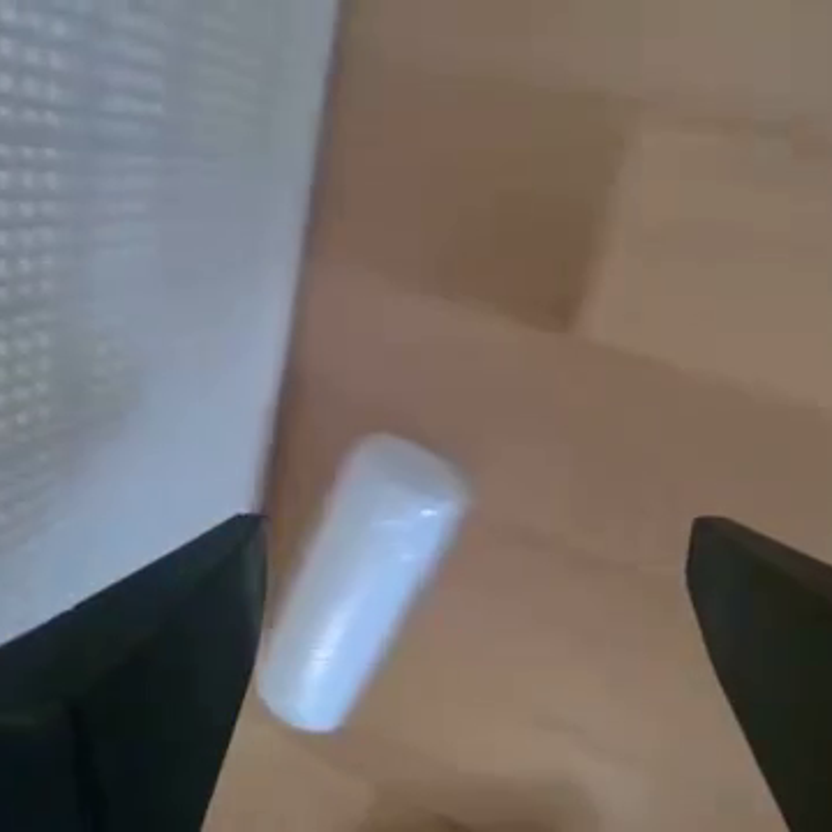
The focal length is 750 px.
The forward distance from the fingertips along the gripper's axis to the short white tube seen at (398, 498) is 0.061 m.
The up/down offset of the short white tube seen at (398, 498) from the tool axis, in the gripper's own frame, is 0.025 m down.
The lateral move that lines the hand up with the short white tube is 0.015 m left.
